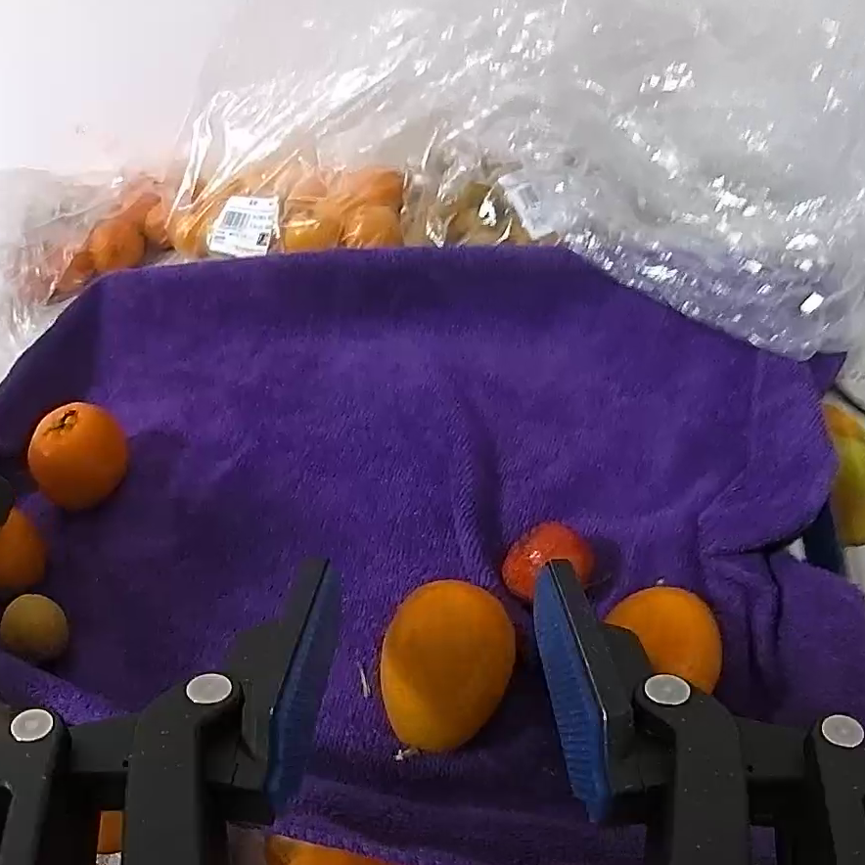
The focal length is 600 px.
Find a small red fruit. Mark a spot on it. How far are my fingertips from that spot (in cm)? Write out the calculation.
Where the fingertips would meet: at (442, 586), depth ≈ 12.9 cm
Small red fruit: at (548, 543), depth ≈ 14.9 cm
Forward = object depth − fingertip depth = 14.9 − 12.9 = 2.0 cm
Right of the fingertips ≈ 2.7 cm
Down from the fingertips ≈ -0.5 cm
Straight-line distance = √(forward² + right² + down²) = √(2.0² + 2.7² + (-0.5)²) = 3.4 cm
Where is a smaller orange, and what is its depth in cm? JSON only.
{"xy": [74, 446], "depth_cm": 19.5}
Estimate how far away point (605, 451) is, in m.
0.194
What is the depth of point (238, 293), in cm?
27.0
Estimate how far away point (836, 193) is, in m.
0.181
